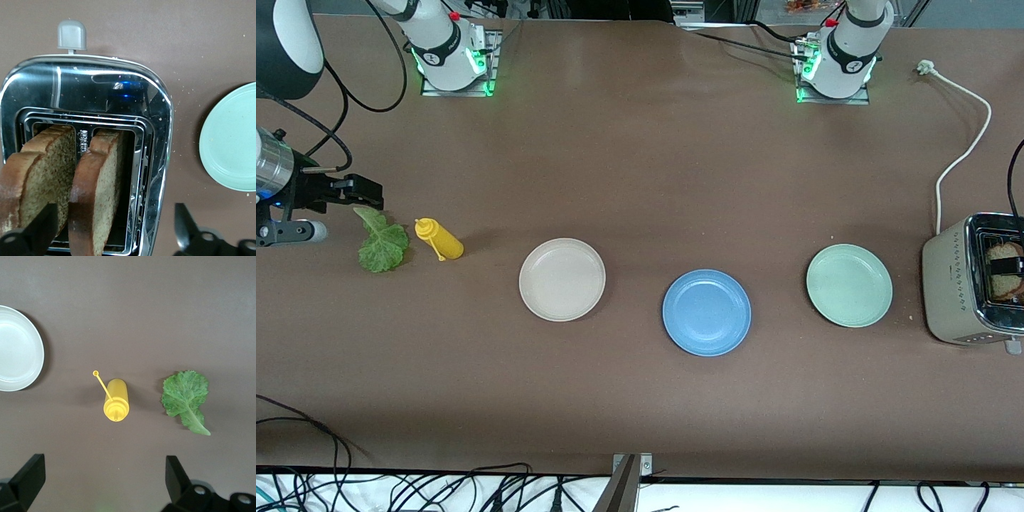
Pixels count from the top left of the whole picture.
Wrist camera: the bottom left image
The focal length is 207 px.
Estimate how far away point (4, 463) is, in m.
0.591
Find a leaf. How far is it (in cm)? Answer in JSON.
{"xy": [186, 397], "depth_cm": 49.7}
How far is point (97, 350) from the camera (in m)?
0.492
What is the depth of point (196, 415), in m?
0.513
